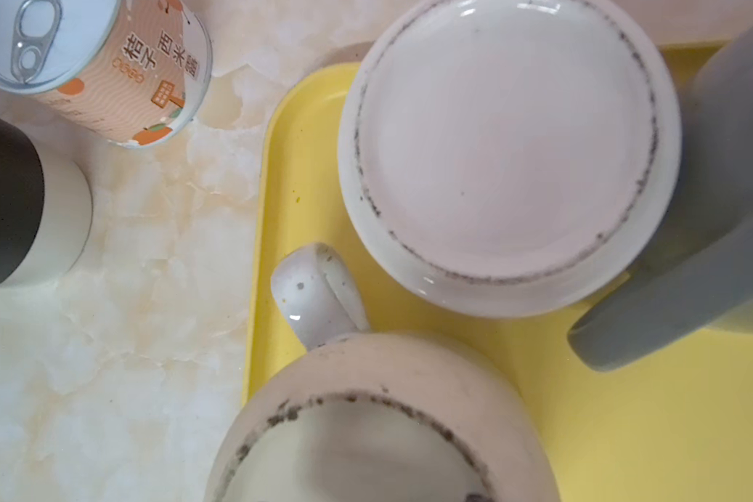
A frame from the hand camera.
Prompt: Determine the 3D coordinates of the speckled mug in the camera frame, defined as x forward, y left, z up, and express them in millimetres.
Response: 101, 0, -40

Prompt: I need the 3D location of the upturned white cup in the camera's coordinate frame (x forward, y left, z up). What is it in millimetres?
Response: 116, -33, 25

